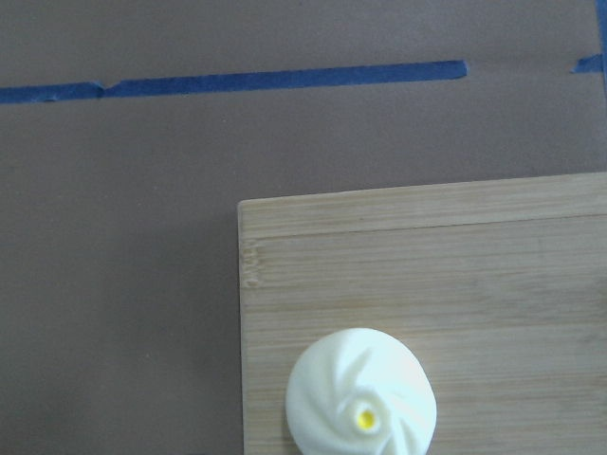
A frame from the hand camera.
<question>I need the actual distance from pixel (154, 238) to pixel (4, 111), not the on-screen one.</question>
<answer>The actual distance between pixel (154, 238) and pixel (4, 111) is close to 11.7 cm.</answer>
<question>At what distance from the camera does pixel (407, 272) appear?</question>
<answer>Seen from the camera, pixel (407, 272) lies at a depth of 19.8 cm.</answer>
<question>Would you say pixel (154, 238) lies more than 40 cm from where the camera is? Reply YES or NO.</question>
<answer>NO</answer>
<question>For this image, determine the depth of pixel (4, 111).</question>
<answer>Along the camera's viewing axis, pixel (4, 111) is 24.7 cm out.</answer>
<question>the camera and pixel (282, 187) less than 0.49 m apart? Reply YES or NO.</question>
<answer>YES</answer>
